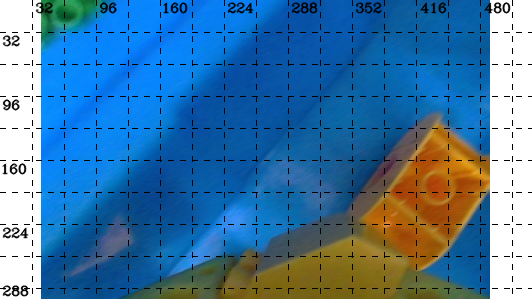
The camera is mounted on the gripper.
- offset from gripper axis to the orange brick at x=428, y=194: 51 mm to the right, then 6 mm up
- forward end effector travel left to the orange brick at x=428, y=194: 34 mm
